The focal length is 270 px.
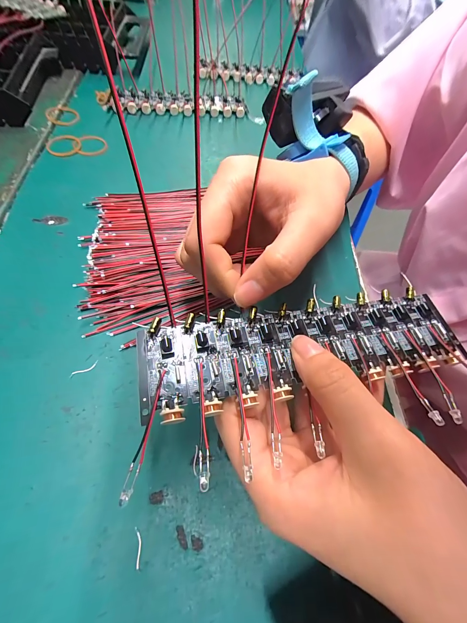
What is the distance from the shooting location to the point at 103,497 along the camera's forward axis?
143mm

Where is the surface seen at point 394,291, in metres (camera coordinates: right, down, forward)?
(0.197, -0.024, 0.336)

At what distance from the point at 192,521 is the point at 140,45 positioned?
1.674 ft

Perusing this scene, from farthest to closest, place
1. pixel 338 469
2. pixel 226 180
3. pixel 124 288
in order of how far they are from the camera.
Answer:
1. pixel 124 288
2. pixel 226 180
3. pixel 338 469

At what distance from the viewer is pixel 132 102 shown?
0.31 meters

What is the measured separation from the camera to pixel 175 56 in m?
0.66

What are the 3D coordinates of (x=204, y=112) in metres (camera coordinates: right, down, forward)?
(-0.035, -0.240, 0.331)

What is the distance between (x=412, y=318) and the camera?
0.15 metres

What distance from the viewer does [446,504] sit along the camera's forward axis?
8.1 centimetres

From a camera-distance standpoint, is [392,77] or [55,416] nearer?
[55,416]

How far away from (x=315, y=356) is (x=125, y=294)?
14.0 centimetres

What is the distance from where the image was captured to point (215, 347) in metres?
0.13

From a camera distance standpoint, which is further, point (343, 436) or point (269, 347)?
point (269, 347)

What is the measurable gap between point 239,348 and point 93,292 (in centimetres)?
12.4

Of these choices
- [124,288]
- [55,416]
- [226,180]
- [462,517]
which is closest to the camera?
[462,517]

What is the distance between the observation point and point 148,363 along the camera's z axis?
0.392 feet

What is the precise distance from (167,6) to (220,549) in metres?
0.83

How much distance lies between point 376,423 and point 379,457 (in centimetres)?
1.1

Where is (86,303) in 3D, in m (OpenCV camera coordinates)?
(-0.103, -0.005, 0.191)

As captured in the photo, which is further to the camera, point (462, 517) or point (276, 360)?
point (276, 360)

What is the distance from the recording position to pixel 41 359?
0.17 metres

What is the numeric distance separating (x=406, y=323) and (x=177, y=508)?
6.20 inches

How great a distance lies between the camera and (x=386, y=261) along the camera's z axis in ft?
1.24
